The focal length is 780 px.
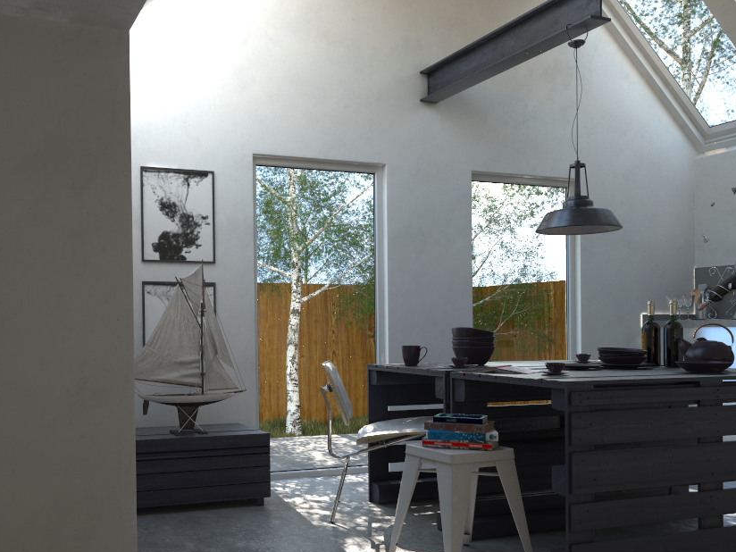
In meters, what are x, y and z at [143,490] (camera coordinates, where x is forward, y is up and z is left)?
(3.96, -1.14, 1.19)

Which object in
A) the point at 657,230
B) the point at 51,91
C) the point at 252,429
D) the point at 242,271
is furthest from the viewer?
the point at 657,230

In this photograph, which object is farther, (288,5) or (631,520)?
(288,5)

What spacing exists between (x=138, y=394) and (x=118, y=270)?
6.41 ft

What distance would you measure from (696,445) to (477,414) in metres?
0.92

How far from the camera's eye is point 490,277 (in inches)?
236

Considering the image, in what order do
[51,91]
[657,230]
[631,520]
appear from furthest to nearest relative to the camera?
[657,230], [631,520], [51,91]

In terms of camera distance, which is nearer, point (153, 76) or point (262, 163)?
point (153, 76)

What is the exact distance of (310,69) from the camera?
530 centimetres

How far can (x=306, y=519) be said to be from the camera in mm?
3998

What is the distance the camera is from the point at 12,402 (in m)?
2.62

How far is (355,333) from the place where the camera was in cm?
544

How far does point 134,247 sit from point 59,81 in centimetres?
195

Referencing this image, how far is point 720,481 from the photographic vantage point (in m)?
3.51

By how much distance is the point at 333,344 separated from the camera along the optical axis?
5353 mm

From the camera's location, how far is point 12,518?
259cm

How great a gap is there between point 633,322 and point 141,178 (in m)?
4.01

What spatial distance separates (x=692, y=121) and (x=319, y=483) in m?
4.28

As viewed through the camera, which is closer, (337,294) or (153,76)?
(153,76)

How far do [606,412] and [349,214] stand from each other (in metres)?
2.67

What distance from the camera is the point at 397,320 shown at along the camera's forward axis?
550cm

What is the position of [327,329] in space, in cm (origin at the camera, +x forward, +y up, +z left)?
(534, -36, 28)

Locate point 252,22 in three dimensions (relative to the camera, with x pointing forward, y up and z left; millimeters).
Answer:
(5116, 1626, 733)
